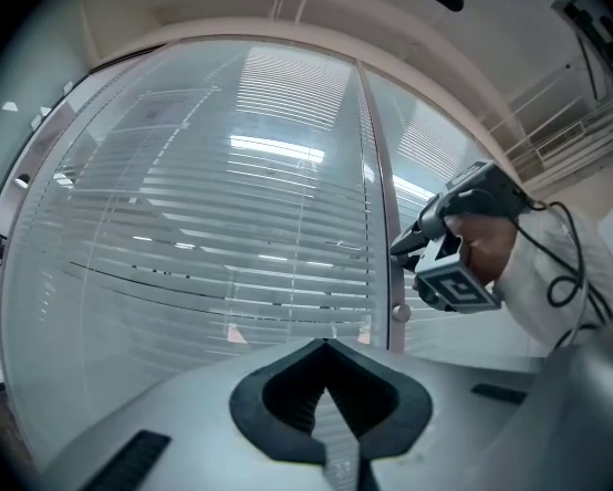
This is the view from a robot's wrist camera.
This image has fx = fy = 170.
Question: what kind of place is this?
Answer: It's indoors, in front of a glass partition or door with a metal frame.

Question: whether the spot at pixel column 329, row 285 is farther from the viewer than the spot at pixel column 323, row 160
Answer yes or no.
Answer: No

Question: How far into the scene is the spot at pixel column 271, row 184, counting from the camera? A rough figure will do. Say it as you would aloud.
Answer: Twenty-nine centimetres

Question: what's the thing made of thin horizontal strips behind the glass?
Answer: It's a set of window blinds.

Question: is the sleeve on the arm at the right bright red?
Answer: No, the sleeve on that arm is white.

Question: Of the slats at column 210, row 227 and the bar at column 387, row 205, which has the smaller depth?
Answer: The slats

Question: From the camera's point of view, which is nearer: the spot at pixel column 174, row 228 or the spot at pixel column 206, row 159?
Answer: The spot at pixel column 174, row 228

